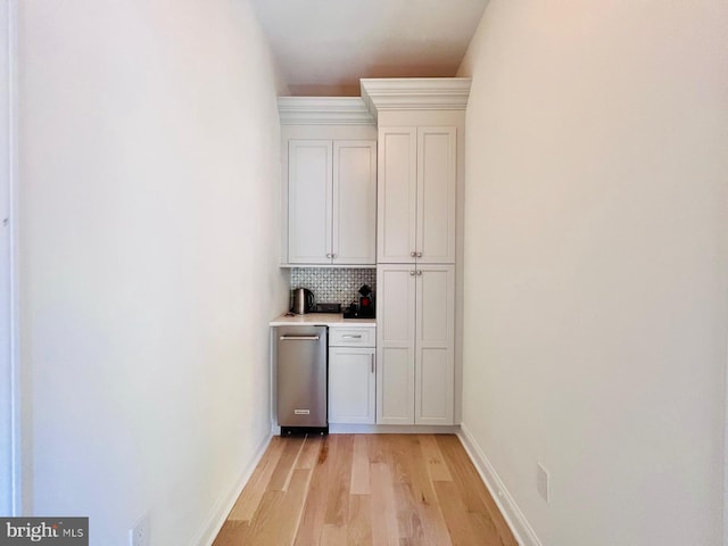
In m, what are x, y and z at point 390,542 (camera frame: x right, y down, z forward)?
(0.13, 1.28, 1.73)

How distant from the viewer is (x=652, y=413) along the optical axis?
3.16 feet

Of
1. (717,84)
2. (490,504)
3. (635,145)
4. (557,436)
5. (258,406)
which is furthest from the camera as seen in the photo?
(258,406)

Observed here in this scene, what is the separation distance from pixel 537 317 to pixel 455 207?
147 centimetres

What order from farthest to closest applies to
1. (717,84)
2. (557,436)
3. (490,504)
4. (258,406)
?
(258,406) > (490,504) > (557,436) > (717,84)

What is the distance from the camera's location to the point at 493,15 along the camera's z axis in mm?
2229

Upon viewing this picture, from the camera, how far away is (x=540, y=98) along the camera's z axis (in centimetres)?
159

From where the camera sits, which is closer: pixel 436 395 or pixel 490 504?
pixel 490 504

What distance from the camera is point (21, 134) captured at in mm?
783

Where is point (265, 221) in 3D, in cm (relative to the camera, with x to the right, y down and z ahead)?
(-74, -39, 274)

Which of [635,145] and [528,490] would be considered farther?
[528,490]

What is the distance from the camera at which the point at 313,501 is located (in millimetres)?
2043

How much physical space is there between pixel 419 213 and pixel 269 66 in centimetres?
161

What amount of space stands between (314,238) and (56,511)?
8.21ft

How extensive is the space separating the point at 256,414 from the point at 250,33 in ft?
8.27

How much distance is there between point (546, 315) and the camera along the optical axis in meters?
1.53

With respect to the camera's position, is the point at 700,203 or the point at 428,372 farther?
the point at 428,372

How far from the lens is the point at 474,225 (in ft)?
8.48

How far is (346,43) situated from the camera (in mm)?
2775

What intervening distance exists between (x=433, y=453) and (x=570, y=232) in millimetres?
1945

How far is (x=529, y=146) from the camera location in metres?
1.72

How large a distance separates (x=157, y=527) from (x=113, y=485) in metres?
0.36

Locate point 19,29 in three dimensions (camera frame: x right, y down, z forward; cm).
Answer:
(-74, -52, 78)
